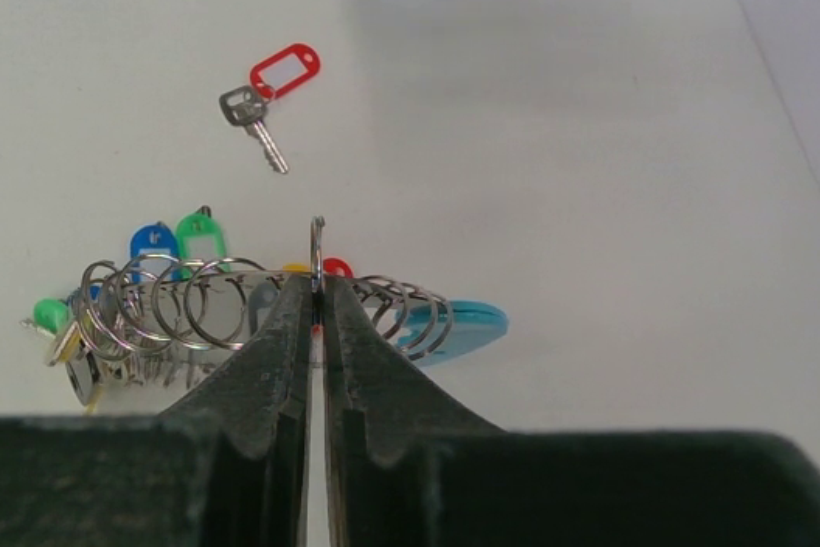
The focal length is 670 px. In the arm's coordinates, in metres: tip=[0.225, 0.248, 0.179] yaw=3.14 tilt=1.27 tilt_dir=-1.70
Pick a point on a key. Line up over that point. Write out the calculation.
Key: pixel (258, 120)
Where the gripper would land: (178, 379)
Error right in the picture ≈ 0.033 m
Error up in the picture ≈ 0.137 m
Picture right, in the arm's axes = (cos(yaw), sin(yaw)) = (cos(3.14), sin(3.14)) = (-1.000, 0.002)
Picture up, in the arm's axes = (-sin(yaw), cos(yaw)) = (-0.002, -1.000)
Move = error right × picture right + error up × picture up = 0.033 × (-1.000, 0.002) + 0.137 × (-0.002, -1.000) = (-0.033, -0.137) m
Target = tip + move = (0.225, 0.248) + (-0.033, -0.137) = (0.192, 0.111) m
Length of the move = √((-0.033)² + (-0.137)²) = 0.141 m
Lined up before the move (within 0.02 m)? 0.141 ≥ 0.02, so no
